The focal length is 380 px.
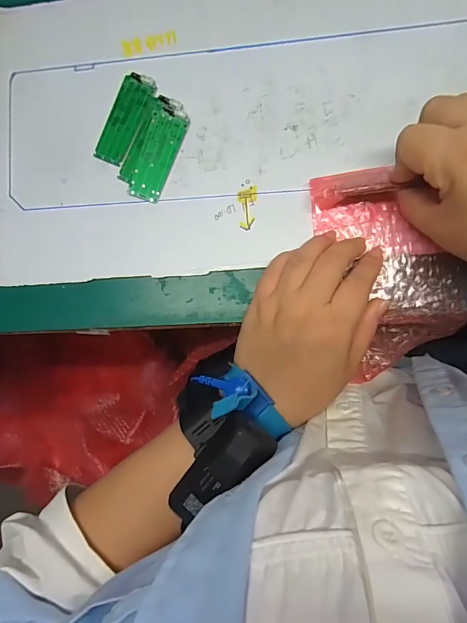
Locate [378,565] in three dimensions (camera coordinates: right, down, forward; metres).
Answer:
(0.050, 0.087, 0.132)

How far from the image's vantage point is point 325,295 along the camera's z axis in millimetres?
245

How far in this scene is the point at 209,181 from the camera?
301 mm

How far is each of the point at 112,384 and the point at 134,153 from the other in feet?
2.344

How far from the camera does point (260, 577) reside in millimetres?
137

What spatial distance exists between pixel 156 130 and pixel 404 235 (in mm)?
205

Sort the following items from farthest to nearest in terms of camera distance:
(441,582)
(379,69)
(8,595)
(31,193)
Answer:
(31,193) > (379,69) > (8,595) > (441,582)

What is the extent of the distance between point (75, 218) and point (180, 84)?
0.445ft

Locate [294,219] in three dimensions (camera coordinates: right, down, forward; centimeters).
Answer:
(4.7, -7.0, 29.1)

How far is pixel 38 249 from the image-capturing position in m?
0.314

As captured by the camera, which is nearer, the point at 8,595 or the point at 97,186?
the point at 8,595

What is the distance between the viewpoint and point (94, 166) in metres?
0.313

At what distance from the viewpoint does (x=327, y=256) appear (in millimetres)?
253

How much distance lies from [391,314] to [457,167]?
113mm

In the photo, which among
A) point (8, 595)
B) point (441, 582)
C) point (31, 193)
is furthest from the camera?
point (31, 193)

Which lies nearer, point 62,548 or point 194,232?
point 62,548

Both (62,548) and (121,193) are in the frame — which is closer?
(62,548)

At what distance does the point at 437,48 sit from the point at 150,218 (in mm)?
246

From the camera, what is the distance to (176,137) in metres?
0.303

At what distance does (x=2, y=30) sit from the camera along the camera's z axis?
32.6 cm

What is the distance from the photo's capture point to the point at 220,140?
302mm

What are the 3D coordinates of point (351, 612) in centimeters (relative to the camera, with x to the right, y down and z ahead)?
(3.9, 9.9, 12.7)
